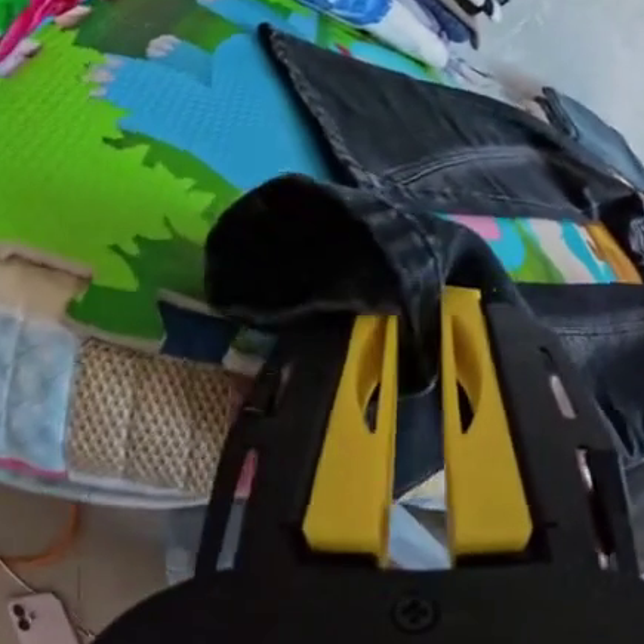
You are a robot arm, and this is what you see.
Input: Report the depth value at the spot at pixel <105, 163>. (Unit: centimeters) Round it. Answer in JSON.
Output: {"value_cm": 25}
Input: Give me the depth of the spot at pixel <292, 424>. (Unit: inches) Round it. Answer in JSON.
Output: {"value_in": 3}
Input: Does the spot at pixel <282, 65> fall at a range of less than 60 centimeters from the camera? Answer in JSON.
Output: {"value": true}
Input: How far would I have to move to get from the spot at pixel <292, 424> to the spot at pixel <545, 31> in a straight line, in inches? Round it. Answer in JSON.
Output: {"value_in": 57}
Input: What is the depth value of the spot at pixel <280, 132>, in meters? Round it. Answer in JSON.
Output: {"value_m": 0.36}
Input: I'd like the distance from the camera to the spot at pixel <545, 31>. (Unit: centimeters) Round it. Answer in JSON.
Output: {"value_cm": 97}
